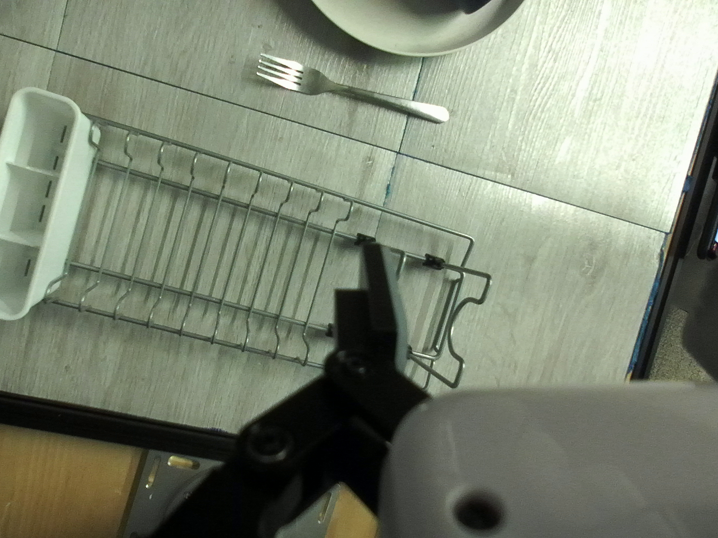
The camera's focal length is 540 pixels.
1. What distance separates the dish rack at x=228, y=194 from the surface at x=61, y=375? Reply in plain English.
As the crow flies, the dish rack at x=228, y=194 to the surface at x=61, y=375 is 0.218 meters.
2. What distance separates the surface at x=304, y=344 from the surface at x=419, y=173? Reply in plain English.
As the crow flies, the surface at x=304, y=344 to the surface at x=419, y=173 is 0.195 meters.
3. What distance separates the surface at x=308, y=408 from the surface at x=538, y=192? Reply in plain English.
As the crow flies, the surface at x=308, y=408 to the surface at x=538, y=192 is 0.489 meters.
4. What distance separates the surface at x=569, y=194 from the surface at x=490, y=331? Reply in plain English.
As the crow flies, the surface at x=569, y=194 to the surface at x=490, y=331 is 0.158 meters.
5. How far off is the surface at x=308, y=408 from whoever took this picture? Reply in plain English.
The surface at x=308, y=408 is at a depth of 0.102 meters.
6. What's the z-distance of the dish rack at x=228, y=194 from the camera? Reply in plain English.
The distance between the lens and the dish rack at x=228, y=194 is 0.476 meters.
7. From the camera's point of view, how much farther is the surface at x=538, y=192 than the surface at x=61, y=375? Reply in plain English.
In this image, the surface at x=538, y=192 is behind the surface at x=61, y=375 by roughly 0.083 meters.
